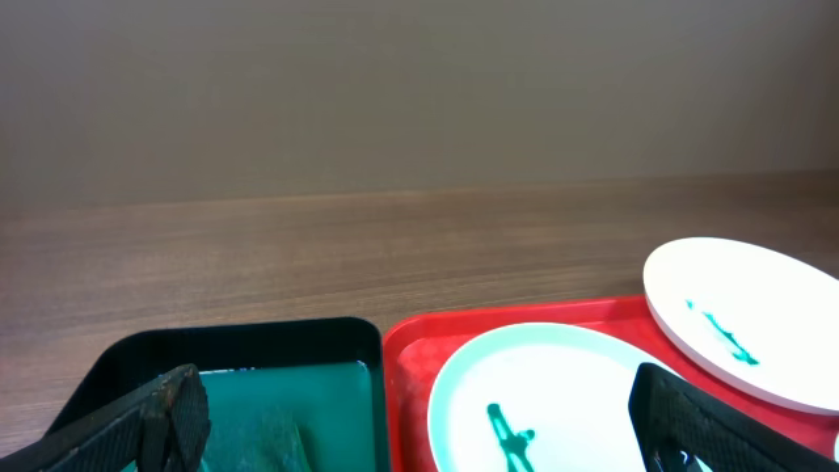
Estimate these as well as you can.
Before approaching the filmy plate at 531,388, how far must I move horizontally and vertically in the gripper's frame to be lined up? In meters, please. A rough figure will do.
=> 0.08 meters right, 0.16 meters down.
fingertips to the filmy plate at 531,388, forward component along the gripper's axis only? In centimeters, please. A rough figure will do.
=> 16 centimeters.
